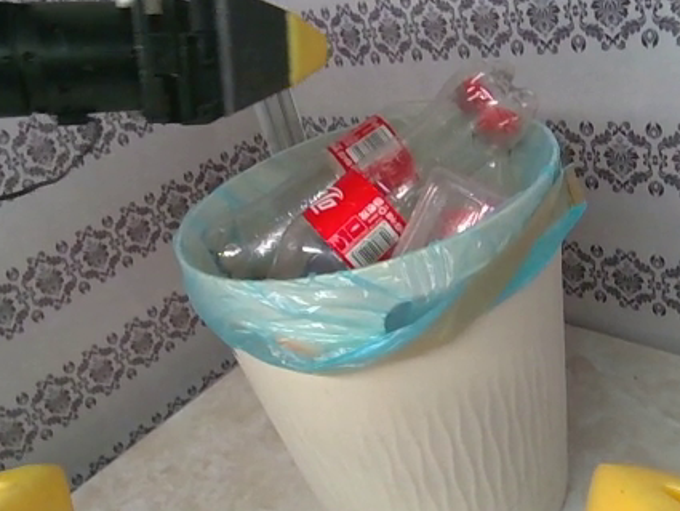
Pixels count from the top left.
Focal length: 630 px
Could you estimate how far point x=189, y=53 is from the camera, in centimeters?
Point x=189, y=53 sits about 29.2 centimeters away.
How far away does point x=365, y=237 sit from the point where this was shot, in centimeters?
Depth: 39.5 centimeters.
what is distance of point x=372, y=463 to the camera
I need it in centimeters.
Estimated at 43.0 centimeters.
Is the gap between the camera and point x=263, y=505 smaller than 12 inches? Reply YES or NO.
NO
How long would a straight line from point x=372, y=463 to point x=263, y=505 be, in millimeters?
222 millimeters
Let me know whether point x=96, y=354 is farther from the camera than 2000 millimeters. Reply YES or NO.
NO
